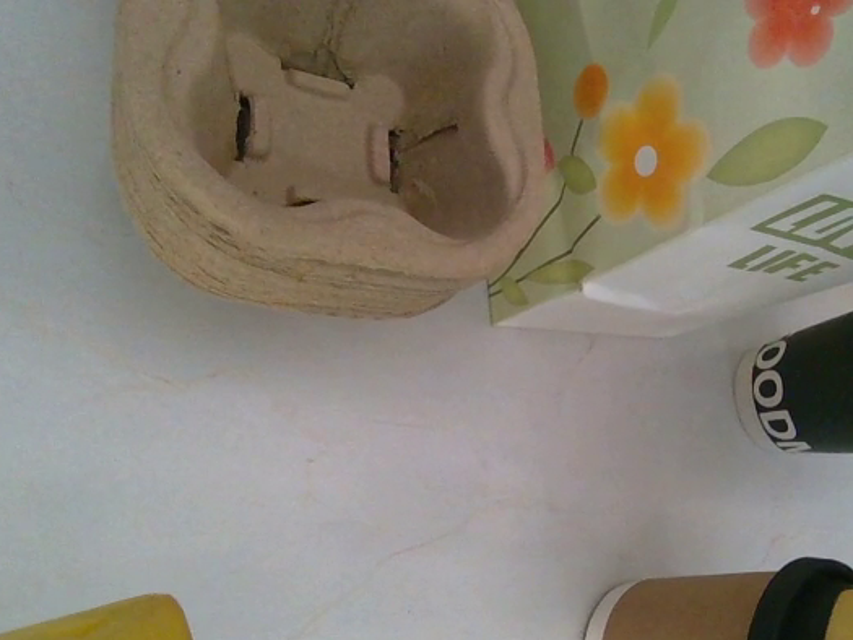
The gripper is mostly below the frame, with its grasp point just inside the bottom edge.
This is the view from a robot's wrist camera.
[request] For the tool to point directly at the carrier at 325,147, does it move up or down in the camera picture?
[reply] up
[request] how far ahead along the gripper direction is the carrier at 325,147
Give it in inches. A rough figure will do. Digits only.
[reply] 5
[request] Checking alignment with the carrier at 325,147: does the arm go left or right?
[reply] left
